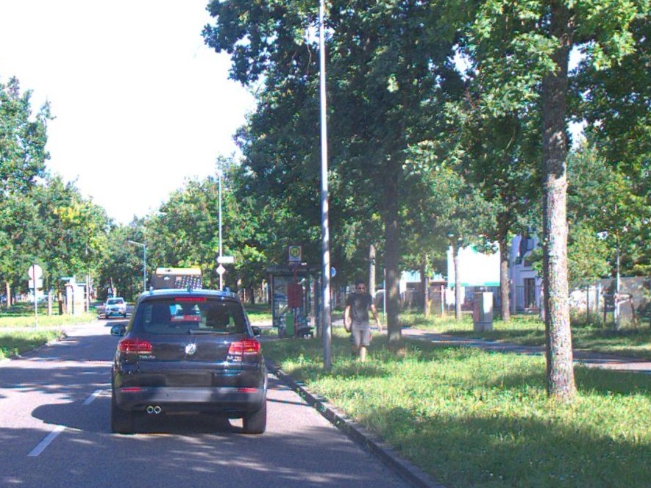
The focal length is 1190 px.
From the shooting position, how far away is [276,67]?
2648 centimetres

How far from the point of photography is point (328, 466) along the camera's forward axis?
1125 centimetres

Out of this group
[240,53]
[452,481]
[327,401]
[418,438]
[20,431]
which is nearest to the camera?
[452,481]

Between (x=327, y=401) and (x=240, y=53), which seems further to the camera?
(x=240, y=53)

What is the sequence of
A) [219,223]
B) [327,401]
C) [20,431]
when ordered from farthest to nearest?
[219,223] → [327,401] → [20,431]

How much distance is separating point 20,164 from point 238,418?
104 feet

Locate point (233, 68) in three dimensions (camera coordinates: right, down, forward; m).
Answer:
(-2.10, -3.81, 27.16)

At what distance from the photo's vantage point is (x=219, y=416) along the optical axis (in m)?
13.5

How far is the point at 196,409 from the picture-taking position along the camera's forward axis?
13.0 meters

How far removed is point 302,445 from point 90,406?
5.21m

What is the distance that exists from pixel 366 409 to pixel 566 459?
476 centimetres

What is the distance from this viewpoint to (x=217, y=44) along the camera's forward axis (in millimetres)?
27859

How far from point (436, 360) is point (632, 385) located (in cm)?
881

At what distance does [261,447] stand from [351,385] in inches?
218

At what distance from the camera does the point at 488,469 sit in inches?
390

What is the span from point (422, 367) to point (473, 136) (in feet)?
14.9

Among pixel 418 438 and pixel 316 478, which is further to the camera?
pixel 418 438

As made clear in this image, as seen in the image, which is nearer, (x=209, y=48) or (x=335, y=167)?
(x=335, y=167)

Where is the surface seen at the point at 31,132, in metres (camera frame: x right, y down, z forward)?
(-11.36, -4.12, 45.48)

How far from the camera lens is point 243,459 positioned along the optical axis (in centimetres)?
1166

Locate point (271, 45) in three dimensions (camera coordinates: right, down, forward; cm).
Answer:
(-128, -440, 2777)

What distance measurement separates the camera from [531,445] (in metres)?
10.9

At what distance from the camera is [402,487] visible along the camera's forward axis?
1012 centimetres
